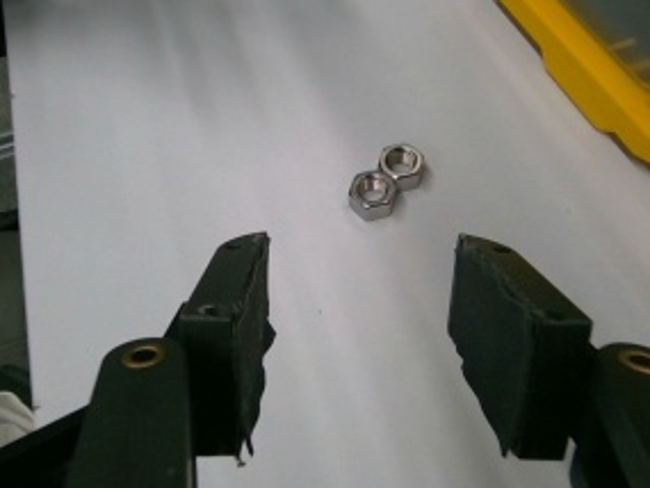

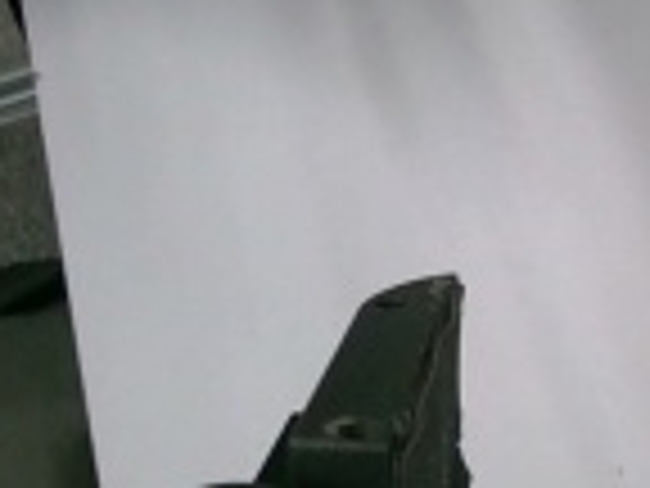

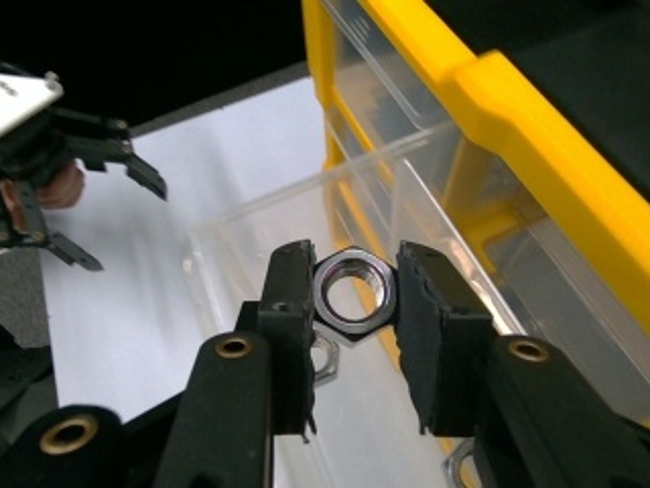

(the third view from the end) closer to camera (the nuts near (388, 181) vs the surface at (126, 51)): nuts near (388, 181)
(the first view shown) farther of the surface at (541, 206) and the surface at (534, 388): surface at (541, 206)
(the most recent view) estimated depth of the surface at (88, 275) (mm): 460
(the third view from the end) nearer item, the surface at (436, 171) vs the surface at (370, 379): surface at (370, 379)
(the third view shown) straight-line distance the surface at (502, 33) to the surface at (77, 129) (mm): 316
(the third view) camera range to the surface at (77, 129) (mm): 339
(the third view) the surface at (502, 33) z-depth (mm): 152
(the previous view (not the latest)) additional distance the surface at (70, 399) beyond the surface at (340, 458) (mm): 317
